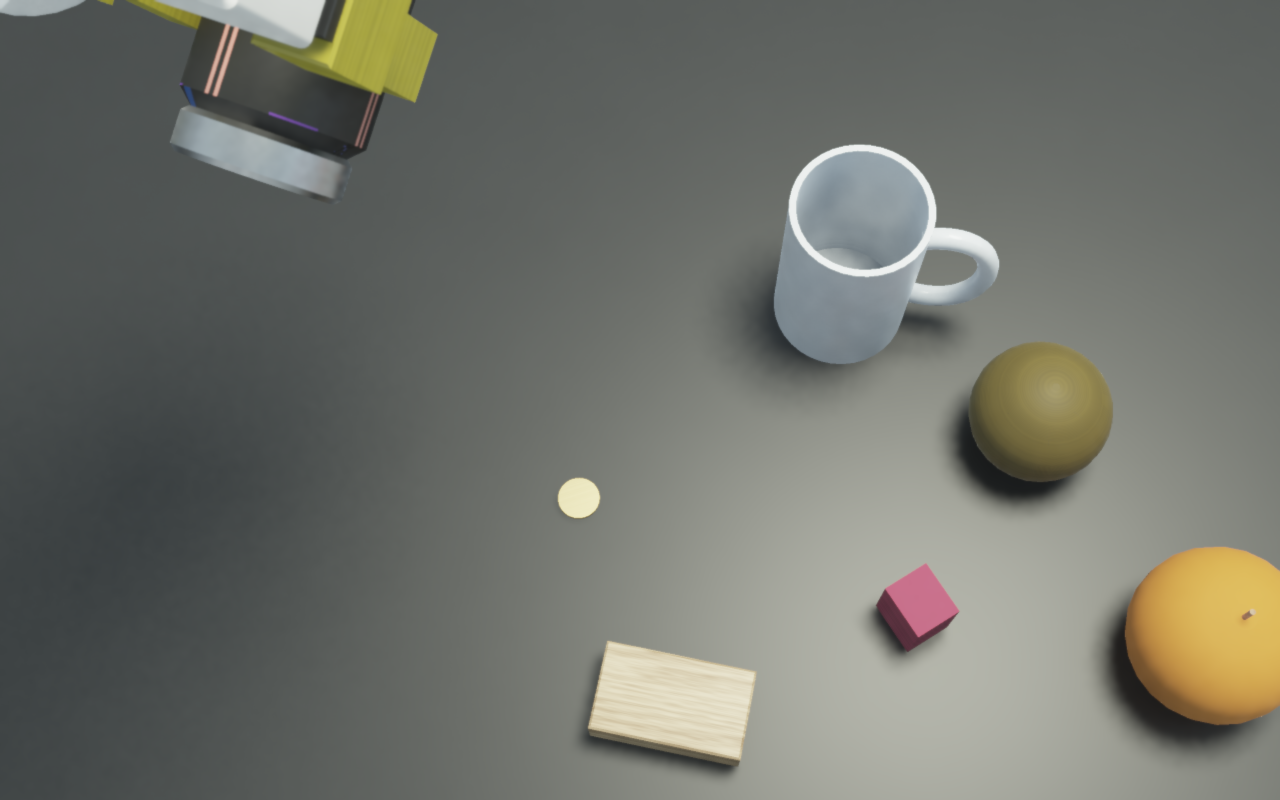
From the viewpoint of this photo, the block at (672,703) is 72.1cm away.
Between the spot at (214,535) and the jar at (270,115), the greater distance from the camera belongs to the spot at (214,535).
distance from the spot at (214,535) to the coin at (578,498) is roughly 17.8cm
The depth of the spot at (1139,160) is 84.0cm.
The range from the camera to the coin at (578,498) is 77.8cm.
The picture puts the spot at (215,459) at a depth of 79.0cm.
